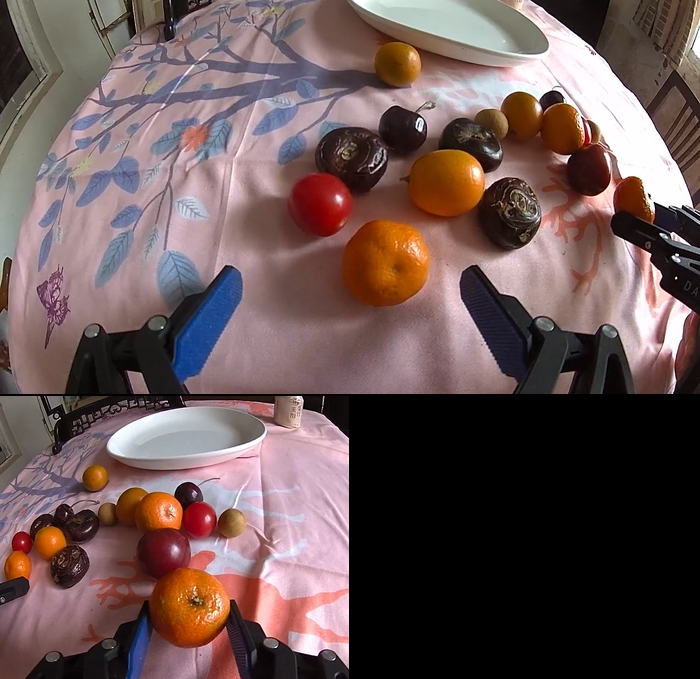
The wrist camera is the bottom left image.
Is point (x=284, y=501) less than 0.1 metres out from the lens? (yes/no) no
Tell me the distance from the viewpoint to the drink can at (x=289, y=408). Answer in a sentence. From where the picture was taken, the drink can at (x=289, y=408) is about 0.304 metres away.
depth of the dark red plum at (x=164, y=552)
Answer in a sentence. The photo places the dark red plum at (x=164, y=552) at a depth of 0.133 metres.
